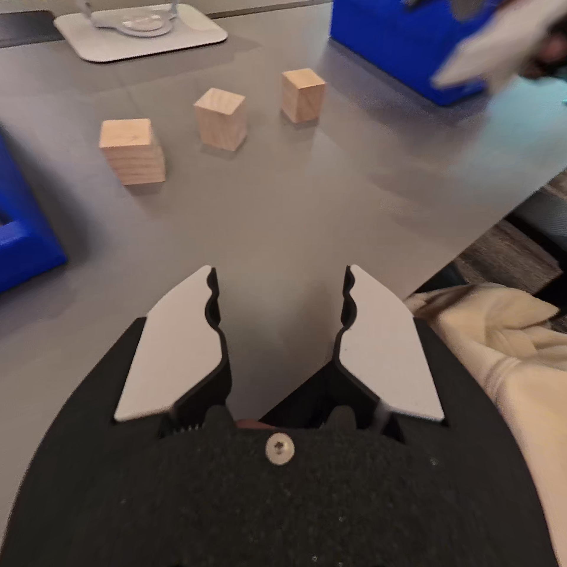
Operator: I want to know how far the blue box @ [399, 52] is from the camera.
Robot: Roughly 14.1 in from the viewpoint.
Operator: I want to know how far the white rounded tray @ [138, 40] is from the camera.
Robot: Roughly 14.2 in from the viewpoint.
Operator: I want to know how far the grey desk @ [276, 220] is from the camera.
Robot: Roughly 8.9 in from the viewpoint.
